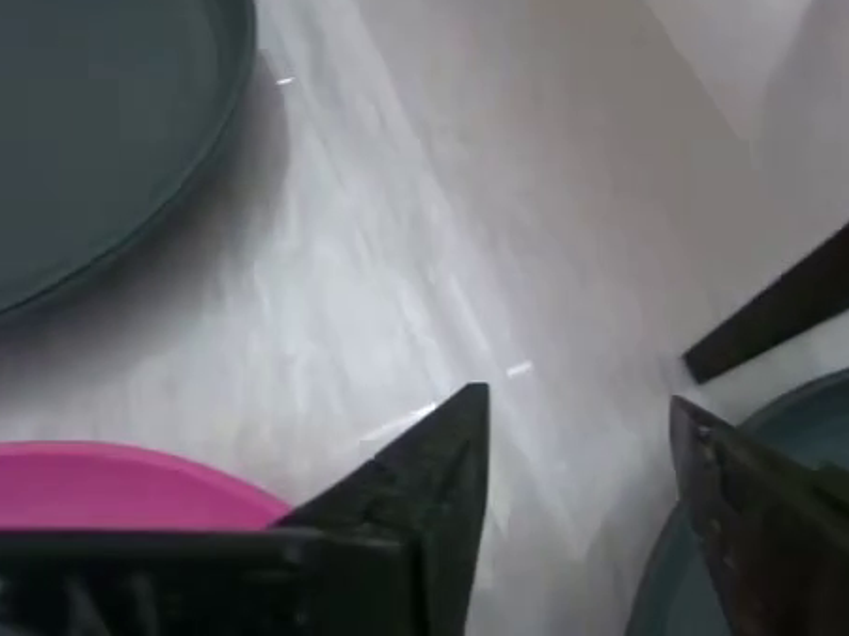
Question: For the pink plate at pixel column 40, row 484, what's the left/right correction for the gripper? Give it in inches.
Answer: Left by 4.3 in.

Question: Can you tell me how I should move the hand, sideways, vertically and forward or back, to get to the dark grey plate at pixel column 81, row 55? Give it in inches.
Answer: Left by 5.7 in, up by 2.4 in and forward by 4.1 in.

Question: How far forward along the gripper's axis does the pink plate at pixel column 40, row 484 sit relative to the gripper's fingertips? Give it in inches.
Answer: About 0.4 in.

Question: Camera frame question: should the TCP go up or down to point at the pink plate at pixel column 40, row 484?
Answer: Down.

